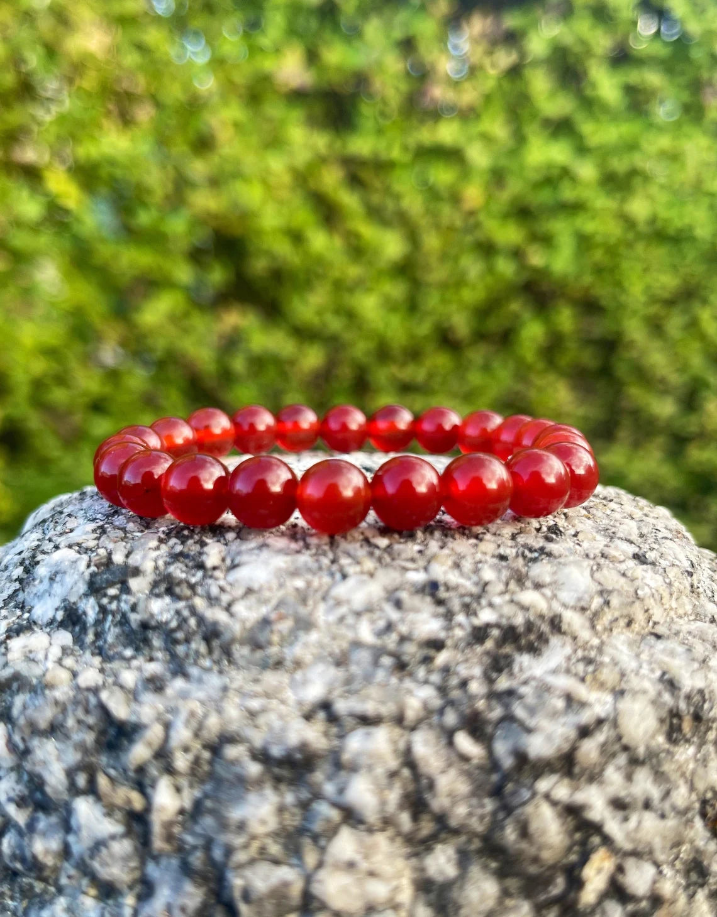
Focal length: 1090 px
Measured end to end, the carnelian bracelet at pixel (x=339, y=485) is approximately 2.4 in.
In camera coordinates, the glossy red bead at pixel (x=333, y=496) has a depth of 4.9 in.
